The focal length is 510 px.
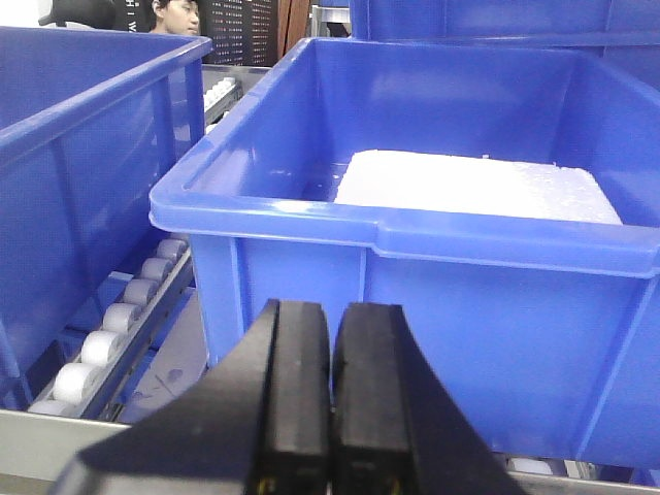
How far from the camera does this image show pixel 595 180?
0.518 meters

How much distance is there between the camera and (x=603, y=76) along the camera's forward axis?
53.3 centimetres

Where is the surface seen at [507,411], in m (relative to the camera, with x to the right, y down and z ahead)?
(0.113, 0.111, 0.304)

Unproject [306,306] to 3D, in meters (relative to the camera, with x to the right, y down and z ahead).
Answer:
(-0.002, 0.018, 0.114)

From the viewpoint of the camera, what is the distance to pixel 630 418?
0.966 ft

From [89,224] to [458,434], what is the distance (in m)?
0.420

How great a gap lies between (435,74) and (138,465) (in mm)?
647

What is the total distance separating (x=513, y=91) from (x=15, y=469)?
2.061ft

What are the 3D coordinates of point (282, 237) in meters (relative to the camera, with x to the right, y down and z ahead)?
(-0.017, 0.006, 0.243)

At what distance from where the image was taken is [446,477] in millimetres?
65

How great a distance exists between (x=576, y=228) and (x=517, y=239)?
0.032 meters

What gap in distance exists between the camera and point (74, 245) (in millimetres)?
416

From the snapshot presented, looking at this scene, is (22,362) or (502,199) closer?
(22,362)

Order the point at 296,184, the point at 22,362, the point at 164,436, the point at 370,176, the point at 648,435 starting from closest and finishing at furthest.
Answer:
the point at 164,436 < the point at 648,435 < the point at 22,362 < the point at 370,176 < the point at 296,184

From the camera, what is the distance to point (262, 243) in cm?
26.4

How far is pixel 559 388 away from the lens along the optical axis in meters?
0.290

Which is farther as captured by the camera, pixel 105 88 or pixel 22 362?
pixel 105 88

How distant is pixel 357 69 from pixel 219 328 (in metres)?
0.455

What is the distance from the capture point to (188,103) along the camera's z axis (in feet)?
2.053

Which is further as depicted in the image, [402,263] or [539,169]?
[539,169]

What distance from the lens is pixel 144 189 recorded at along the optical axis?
1.762ft

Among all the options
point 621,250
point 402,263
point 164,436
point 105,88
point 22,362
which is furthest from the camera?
point 105,88

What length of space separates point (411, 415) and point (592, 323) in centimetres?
22.6
